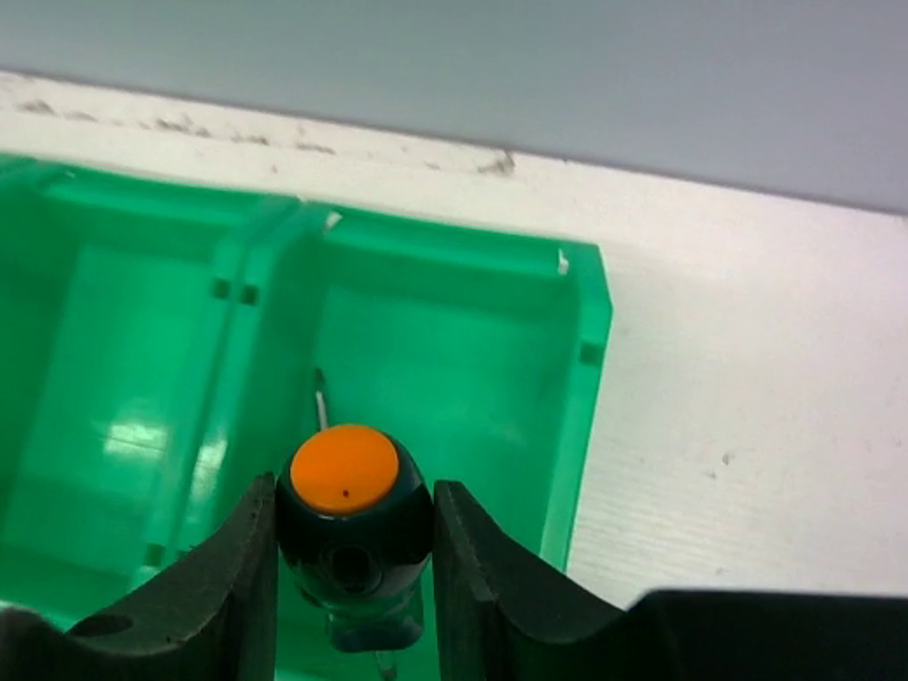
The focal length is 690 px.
Cutting the print down the middle and keeping only the left piece, would you still have most of the green tray at column 60, row 361?
Yes
Because of the green tray at column 60, row 361, which side of the frame is the safe lane, right or left?
Right
